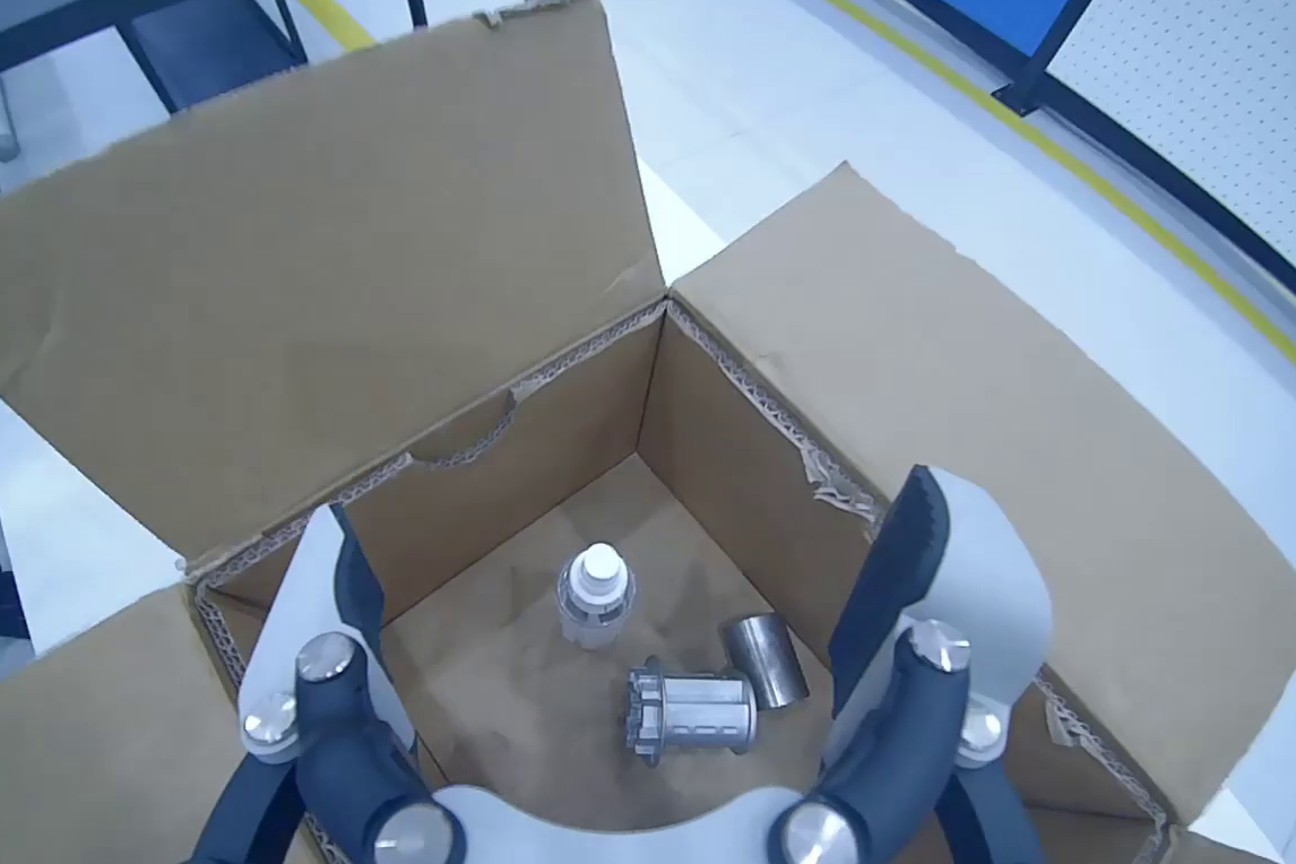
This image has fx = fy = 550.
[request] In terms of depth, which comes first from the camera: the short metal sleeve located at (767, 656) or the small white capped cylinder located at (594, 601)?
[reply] I'd say the small white capped cylinder.
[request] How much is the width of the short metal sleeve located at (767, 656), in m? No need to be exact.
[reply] That'd be about 0.04m.
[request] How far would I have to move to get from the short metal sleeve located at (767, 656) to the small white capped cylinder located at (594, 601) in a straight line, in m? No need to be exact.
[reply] Best guess: 0.13m.
